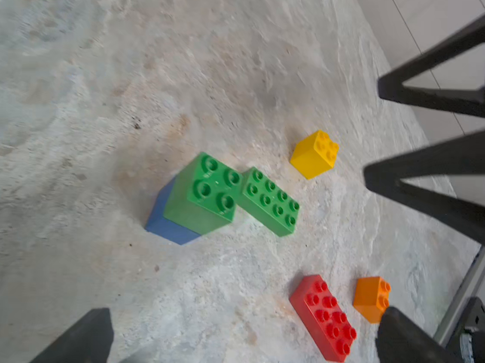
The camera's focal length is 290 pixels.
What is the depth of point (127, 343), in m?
0.176
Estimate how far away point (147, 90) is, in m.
0.251
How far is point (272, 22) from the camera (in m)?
0.407
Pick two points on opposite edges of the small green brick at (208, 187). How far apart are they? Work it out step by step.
Actual size: about 4.4 cm
Opposite edges: (190, 229), (220, 163)
Size in pixels = sqrt((220 - 190)^2 + (229 - 163)^2) = 72 px
